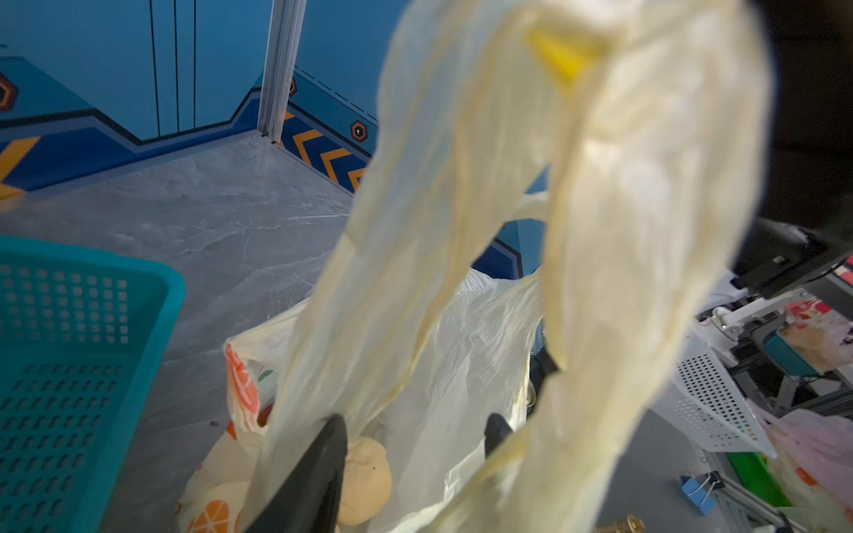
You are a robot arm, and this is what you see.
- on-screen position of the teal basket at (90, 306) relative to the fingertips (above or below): above
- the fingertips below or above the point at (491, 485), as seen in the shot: above
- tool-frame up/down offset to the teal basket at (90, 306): down: 3 in
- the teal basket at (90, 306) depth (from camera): 11 in
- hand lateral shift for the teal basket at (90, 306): left: 12 in
